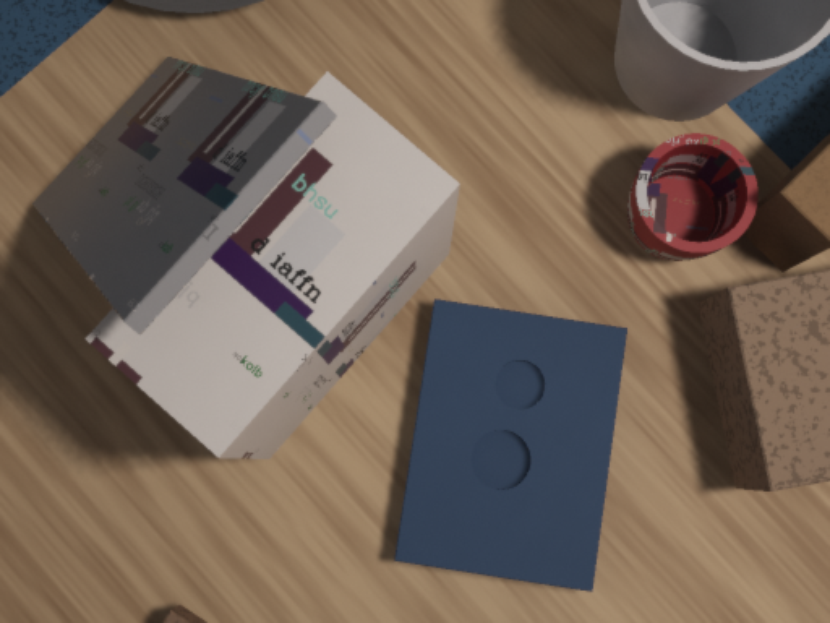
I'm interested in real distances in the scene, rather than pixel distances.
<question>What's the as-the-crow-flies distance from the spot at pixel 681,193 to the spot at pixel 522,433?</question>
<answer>0.128 m</answer>
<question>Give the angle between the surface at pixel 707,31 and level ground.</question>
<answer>0°</answer>
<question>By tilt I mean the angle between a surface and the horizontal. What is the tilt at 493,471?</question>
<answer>0°</answer>
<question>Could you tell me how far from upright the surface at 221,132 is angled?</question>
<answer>33°</answer>
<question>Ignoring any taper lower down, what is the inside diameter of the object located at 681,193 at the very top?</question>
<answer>0.041 m</answer>
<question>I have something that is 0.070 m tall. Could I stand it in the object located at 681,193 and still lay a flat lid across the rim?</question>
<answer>nope</answer>
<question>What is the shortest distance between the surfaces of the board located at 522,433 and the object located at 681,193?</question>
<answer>0.034 m</answer>
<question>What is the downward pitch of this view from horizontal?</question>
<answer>83°</answer>
